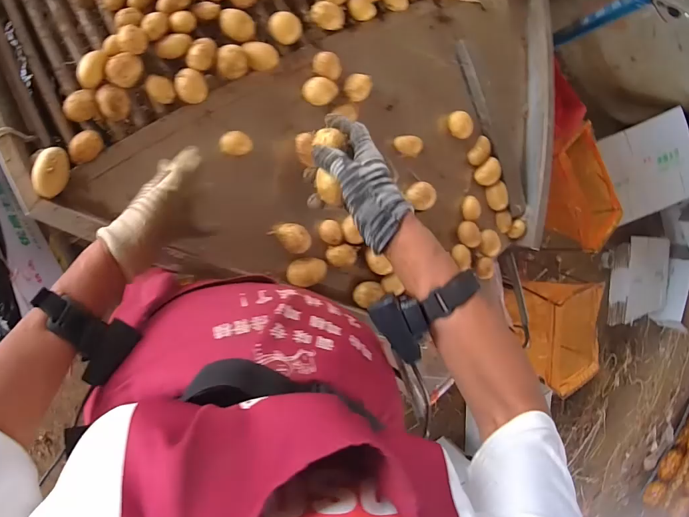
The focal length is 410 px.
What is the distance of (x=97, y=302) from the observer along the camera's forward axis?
12.54 inches

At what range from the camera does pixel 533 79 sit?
650 millimetres

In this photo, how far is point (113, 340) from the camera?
0.320m

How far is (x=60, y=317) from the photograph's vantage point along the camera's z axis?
27.9cm

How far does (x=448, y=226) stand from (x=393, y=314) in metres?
0.297

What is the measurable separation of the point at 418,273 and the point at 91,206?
1.264 feet

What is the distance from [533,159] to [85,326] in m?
0.710

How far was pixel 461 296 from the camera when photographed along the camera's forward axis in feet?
1.227

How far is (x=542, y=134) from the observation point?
64.2 centimetres

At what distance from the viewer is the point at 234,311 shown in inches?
13.53

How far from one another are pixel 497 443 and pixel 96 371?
1.185ft

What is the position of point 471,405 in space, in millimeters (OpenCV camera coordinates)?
(131, 143, 371)

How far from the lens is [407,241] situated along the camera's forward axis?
0.383 meters

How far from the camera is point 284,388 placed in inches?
11.34

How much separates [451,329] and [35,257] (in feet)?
2.414

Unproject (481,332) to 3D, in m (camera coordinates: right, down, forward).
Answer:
(0.129, 0.069, 0.360)

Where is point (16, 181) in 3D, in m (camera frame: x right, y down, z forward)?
(-0.367, -0.082, 0.346)
